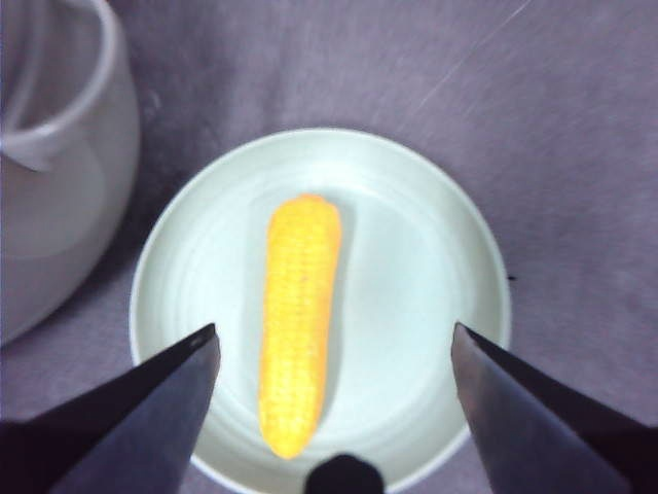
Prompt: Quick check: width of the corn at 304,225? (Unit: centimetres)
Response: 3.2 cm.

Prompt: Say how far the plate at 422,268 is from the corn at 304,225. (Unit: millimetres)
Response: 77 mm.

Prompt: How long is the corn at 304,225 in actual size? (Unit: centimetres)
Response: 13.3 cm.

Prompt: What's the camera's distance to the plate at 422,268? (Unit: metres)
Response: 0.271 m.

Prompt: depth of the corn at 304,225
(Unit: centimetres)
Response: 24.1 cm.

